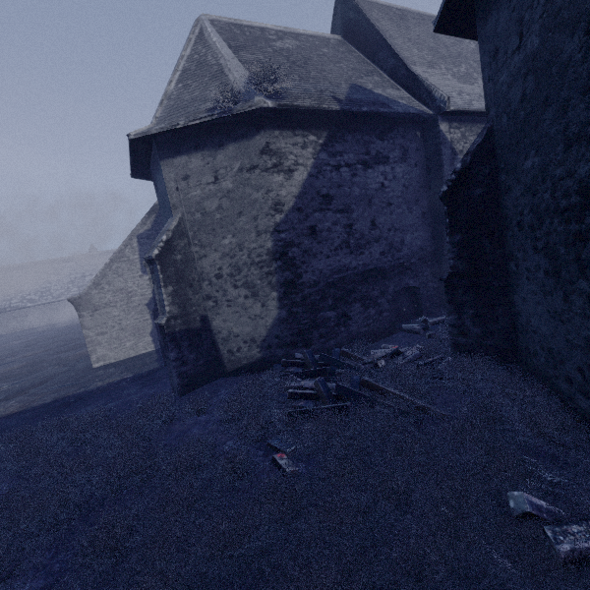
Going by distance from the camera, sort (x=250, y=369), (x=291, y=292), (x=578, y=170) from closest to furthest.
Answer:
(x=578, y=170) < (x=291, y=292) < (x=250, y=369)

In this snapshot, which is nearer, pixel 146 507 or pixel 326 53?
pixel 146 507

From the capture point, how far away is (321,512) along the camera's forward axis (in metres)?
3.91

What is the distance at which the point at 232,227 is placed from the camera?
895 cm

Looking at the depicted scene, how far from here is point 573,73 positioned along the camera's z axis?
3.52m

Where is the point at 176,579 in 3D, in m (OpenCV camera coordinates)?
(-1.31, 3.14, 3.53)

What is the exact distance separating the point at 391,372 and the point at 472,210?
3.81 m

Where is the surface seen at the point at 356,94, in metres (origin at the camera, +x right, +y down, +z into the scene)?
(1.90, -6.20, 9.65)

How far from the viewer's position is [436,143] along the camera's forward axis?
10.5 m

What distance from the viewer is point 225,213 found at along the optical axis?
29.3 feet

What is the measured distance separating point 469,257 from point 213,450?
645 cm

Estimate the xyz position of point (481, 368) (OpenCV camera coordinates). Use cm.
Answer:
(391, 154, 657)

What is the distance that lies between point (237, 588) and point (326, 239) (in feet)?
25.3

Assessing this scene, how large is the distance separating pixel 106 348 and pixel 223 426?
10551 millimetres

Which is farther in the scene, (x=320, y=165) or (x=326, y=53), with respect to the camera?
(x=326, y=53)

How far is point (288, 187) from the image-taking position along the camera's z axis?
28.2ft

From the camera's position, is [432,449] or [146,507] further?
[146,507]

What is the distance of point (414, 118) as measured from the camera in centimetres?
1066

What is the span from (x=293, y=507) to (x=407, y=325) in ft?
25.7

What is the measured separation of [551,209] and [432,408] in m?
3.67

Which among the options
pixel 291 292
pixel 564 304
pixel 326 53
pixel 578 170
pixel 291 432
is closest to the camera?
pixel 578 170

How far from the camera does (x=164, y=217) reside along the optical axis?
1112cm

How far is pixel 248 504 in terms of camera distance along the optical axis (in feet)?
13.2
